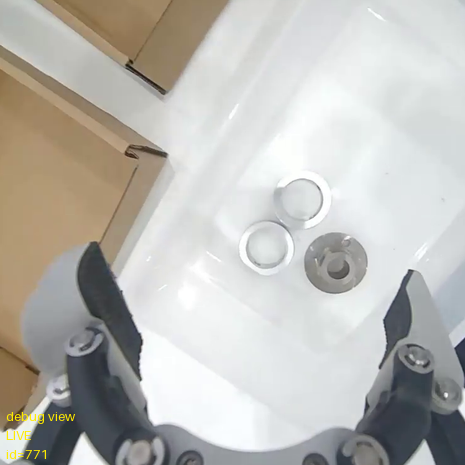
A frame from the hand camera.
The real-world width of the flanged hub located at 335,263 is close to 2.1 inches.
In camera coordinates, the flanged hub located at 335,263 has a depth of 10.2 inches.
